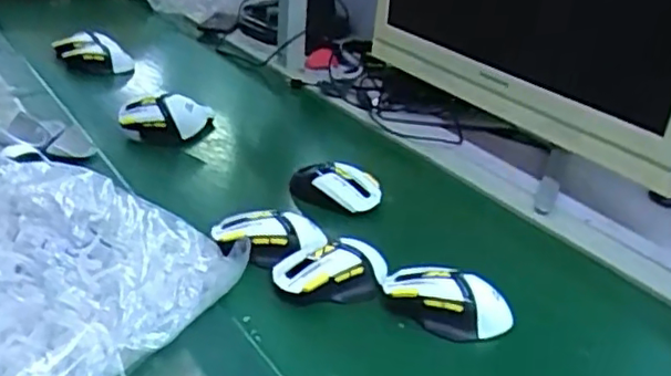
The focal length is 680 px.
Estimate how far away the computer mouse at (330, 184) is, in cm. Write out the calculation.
Opposite edges: (293, 173), (382, 198)
True size ~ 11.5 cm
Apparent size = sqrt((382 - 293)**2 + (198 - 173)**2) = 92 px
Depth = focal length * true size / apparent size = 680 * 11.5 / 92 = 85.0 cm
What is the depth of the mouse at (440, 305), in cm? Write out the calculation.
Opposite edges: (382, 287), (514, 320)
True size ~ 12.8 cm
Apparent size = sqrt((514 - 382)**2 + (320 - 287)**2) = 136 px
Depth = focal length * true size / apparent size = 680 * 12.8 / 136 = 64.0 cm
